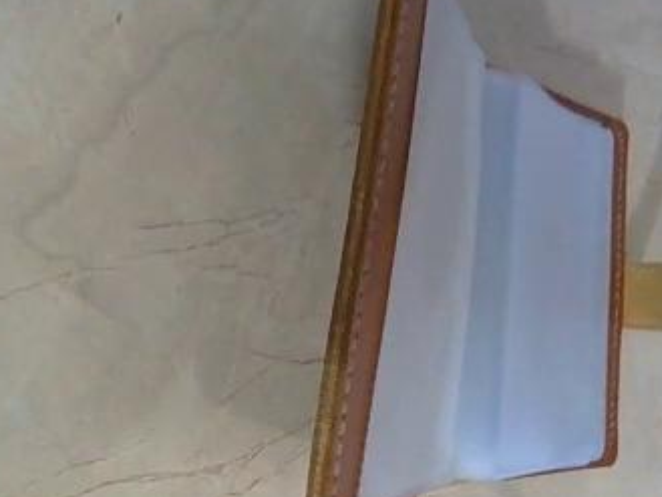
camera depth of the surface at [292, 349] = 6.1 inches
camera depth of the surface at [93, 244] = 4.9 inches
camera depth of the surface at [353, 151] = 6.6 inches
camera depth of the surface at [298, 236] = 6.2 inches
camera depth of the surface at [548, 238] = 8.0 inches
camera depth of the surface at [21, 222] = 4.6 inches
